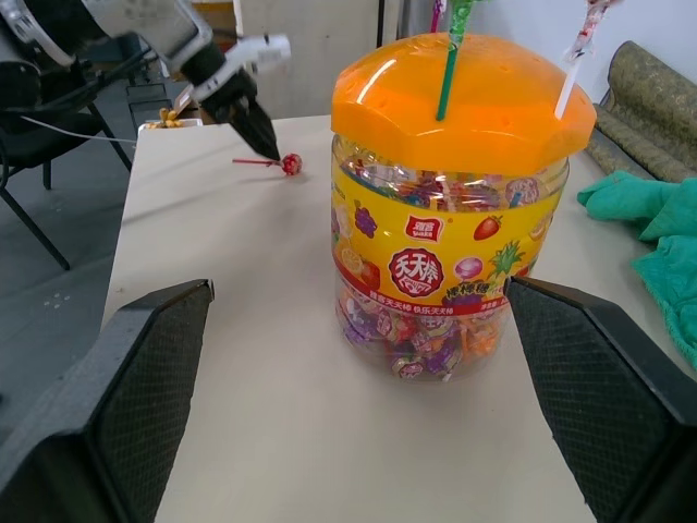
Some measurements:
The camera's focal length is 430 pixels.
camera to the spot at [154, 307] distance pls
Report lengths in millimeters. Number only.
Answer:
76
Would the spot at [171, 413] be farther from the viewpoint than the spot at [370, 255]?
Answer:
No
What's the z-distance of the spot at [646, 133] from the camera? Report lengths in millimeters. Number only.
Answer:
648
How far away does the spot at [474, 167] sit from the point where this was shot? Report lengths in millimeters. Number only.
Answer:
204
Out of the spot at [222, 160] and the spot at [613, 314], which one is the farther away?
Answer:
spot at [222, 160]
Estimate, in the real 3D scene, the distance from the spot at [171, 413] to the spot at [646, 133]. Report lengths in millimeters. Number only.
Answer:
791
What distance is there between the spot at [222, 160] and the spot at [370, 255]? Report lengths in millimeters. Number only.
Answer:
370
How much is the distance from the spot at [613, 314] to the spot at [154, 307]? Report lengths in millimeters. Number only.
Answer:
80
